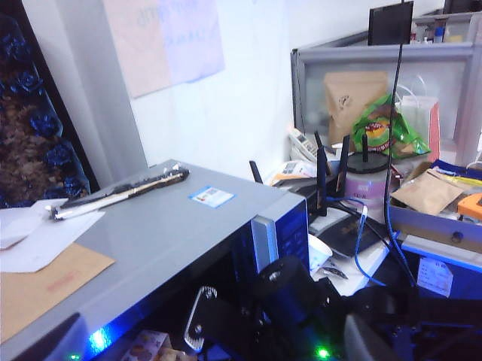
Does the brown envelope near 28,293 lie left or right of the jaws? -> Left.
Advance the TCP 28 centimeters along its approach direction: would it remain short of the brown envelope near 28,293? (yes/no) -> No.
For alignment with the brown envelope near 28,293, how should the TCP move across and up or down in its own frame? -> 22.8 centimeters left, 20.6 centimeters down.
